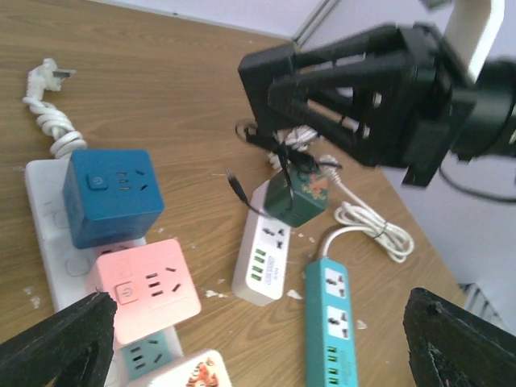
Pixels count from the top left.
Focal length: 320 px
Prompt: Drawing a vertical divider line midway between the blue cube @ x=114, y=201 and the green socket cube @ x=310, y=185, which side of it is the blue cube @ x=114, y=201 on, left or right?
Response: left

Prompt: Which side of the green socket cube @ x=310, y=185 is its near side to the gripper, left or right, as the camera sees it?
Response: left

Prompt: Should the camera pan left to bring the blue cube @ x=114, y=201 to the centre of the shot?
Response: yes

